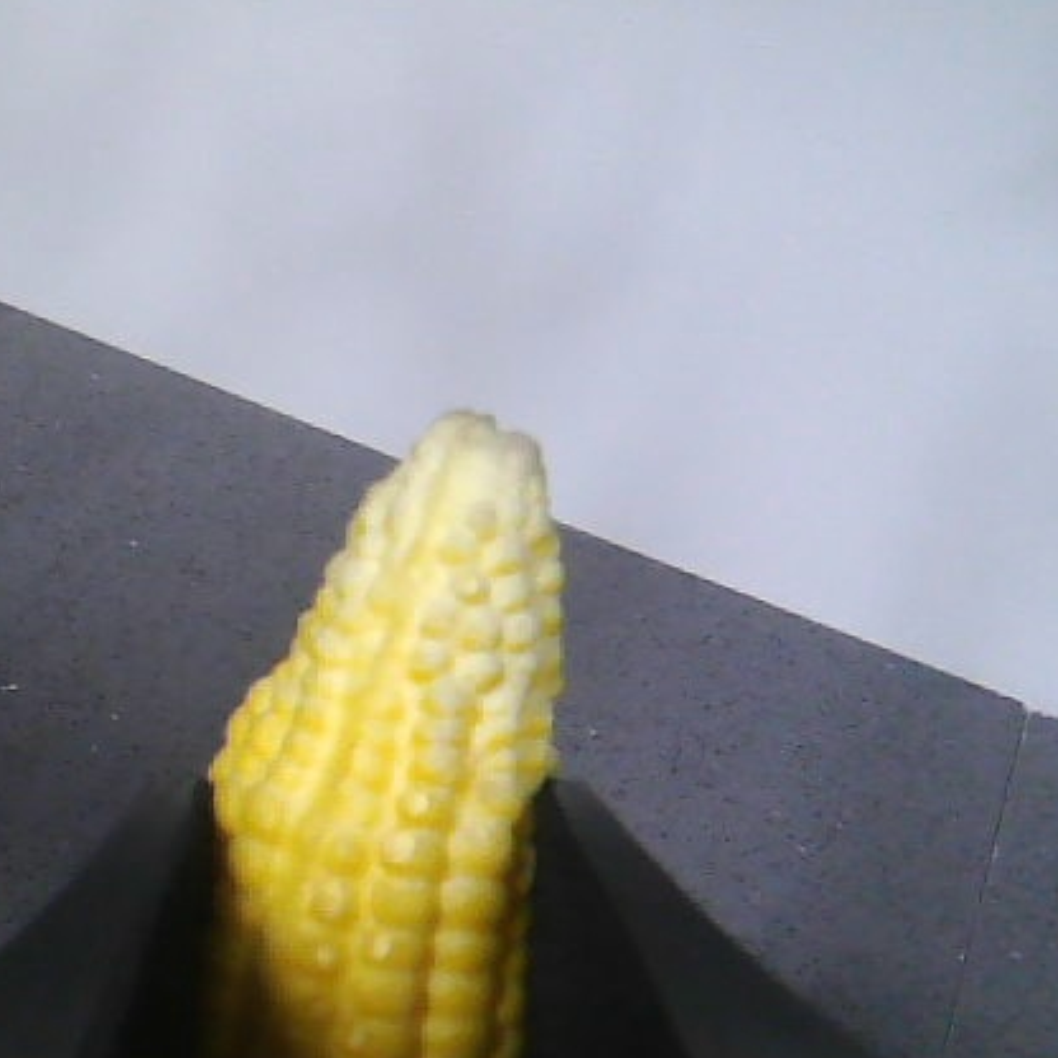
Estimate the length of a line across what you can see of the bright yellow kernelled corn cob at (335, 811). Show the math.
Physical size ≈ 2.7 cm
Edge pixels: (218, 807), (530, 818)
Apparent size = √((530 − 218)² + (818 − 807)²) = 312 px
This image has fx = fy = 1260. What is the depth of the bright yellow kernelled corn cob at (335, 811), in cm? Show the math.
Distance from the camera = focal length × physical size / apparent size = 1260 × 2.7 / 312 = 10.9 cm
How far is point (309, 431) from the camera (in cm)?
77.4
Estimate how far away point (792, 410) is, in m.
0.60
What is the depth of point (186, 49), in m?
0.69
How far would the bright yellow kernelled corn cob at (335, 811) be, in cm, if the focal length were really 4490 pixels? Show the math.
Distance from the camera = focal length × physical size / apparent size = 4490 × 2.7 / 312 = 38.9 cm
